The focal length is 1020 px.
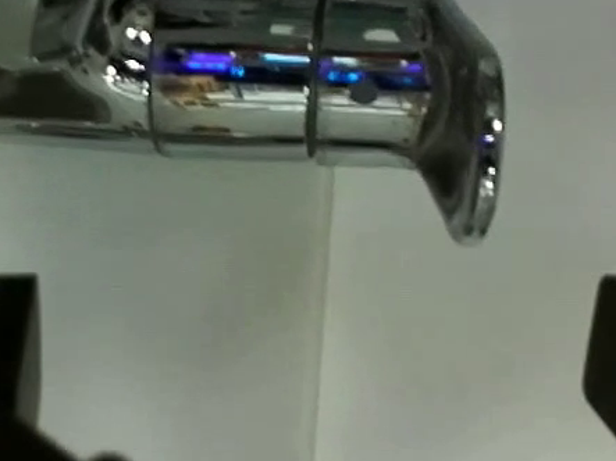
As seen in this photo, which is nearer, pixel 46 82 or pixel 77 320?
pixel 46 82

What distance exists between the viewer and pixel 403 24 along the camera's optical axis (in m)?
0.29

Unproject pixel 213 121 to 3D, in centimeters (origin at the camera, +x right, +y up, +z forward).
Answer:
(-2.7, 3.1, 28.8)

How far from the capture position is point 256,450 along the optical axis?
43.2 cm

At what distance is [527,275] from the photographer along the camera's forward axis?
40.0 centimetres

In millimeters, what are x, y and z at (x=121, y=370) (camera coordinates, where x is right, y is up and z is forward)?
(-77, -58, 420)

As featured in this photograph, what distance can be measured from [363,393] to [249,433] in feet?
0.17

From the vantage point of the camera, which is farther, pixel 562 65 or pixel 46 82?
pixel 562 65

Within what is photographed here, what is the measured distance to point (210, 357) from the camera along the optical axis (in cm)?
41.6

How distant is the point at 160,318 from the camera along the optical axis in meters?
0.41

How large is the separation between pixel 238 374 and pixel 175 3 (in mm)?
181

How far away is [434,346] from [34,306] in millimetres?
289

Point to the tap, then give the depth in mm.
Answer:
(228, 67), 285 mm

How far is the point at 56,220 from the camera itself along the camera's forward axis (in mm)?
396

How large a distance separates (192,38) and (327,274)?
144 mm

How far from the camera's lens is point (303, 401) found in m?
0.42

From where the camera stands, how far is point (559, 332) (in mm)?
407
